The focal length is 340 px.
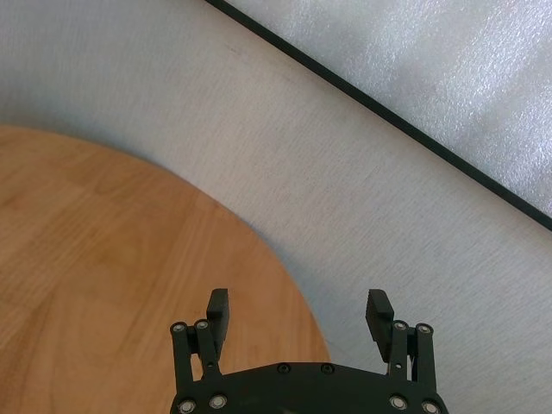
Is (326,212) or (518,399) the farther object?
(518,399)

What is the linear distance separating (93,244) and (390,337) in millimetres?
326

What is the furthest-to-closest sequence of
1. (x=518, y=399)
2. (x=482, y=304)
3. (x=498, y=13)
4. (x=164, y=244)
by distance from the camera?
(x=518, y=399)
(x=482, y=304)
(x=164, y=244)
(x=498, y=13)

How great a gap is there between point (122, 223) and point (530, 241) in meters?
0.502

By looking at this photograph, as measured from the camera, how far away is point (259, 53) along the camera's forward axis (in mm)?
420

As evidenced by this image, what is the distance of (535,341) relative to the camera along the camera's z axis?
477 mm

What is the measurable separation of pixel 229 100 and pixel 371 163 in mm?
205

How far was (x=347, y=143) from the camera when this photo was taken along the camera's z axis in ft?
1.432

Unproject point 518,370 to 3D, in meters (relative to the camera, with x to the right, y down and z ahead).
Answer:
(0.363, 0.241, 0.503)

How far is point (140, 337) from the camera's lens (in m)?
0.307

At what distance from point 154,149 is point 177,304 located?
0.268 m

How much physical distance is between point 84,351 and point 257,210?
29.5 centimetres

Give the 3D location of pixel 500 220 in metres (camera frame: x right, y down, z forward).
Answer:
(0.281, 0.014, 0.422)

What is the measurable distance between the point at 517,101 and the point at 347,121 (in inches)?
6.99

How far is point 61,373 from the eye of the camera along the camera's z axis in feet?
0.841

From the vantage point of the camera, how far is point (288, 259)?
21.09 inches

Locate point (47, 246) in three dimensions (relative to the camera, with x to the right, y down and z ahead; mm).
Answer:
(-224, 36, 330)

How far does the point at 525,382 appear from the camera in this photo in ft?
1.669

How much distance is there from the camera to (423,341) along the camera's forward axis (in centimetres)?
13.1

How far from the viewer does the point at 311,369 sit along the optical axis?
0.106 meters

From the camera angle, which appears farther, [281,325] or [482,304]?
[482,304]

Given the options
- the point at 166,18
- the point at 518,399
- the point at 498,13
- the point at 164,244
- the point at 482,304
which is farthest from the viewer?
the point at 518,399

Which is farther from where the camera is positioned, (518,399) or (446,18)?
(518,399)
